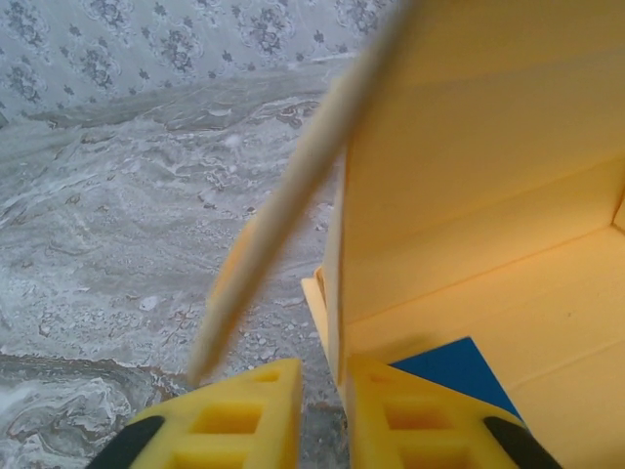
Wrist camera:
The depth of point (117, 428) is 0.163 m.
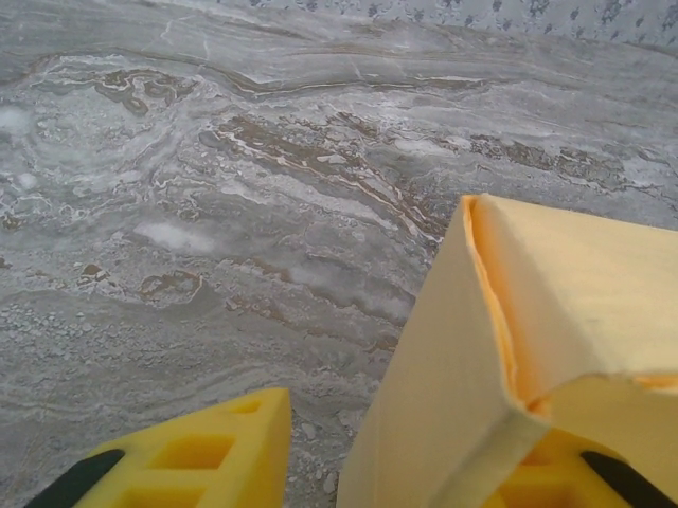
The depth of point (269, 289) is 0.169 m.
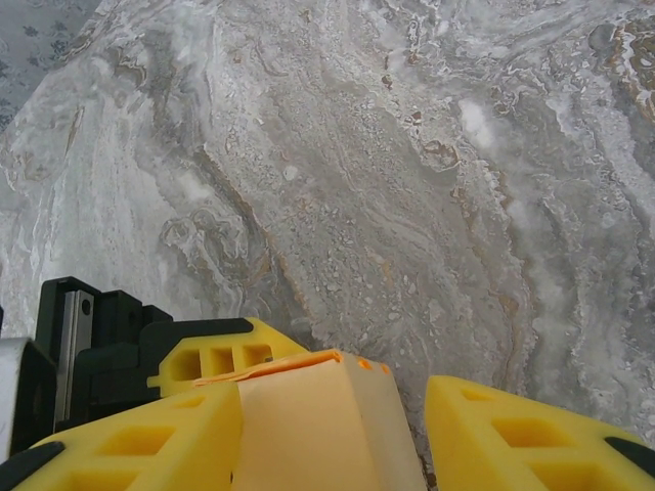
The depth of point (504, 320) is 0.183 m.
